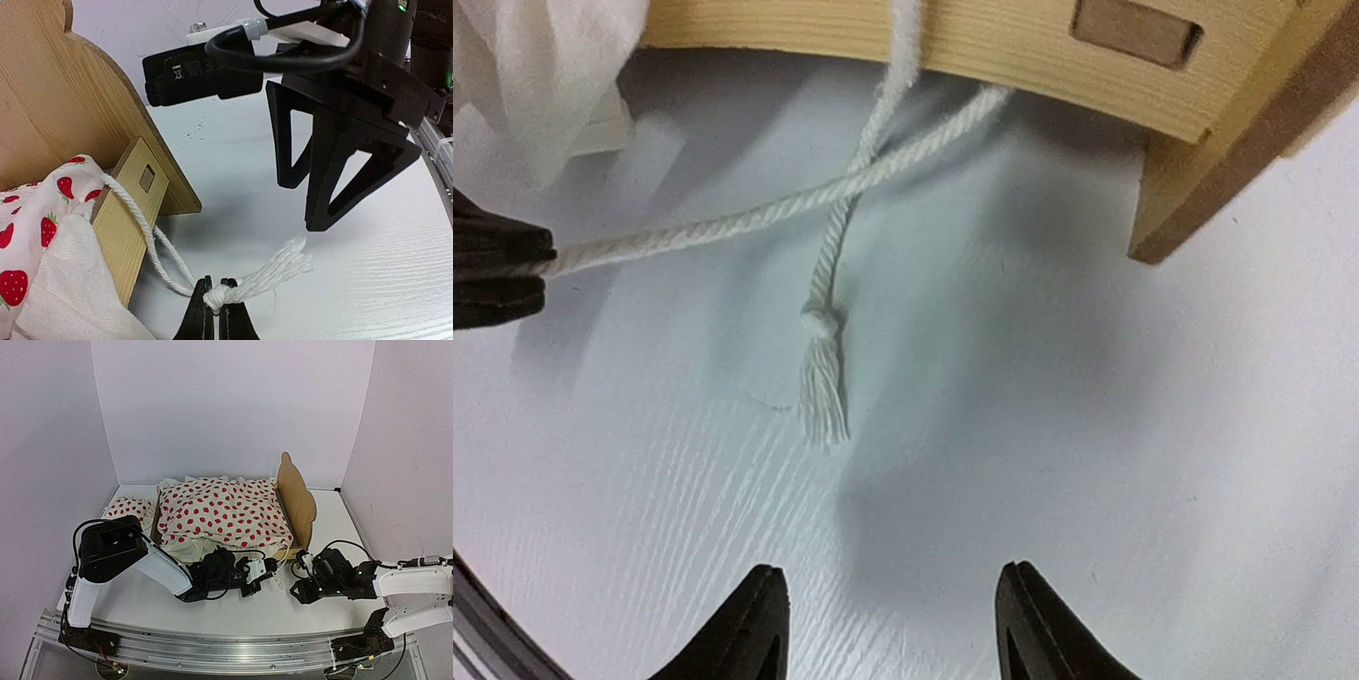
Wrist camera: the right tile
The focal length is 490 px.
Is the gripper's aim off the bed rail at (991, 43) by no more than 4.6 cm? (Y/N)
N
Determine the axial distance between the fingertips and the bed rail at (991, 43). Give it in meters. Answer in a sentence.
Along where the gripper points, the separation between its tips and the bed rail at (991, 43) is 0.04 m.
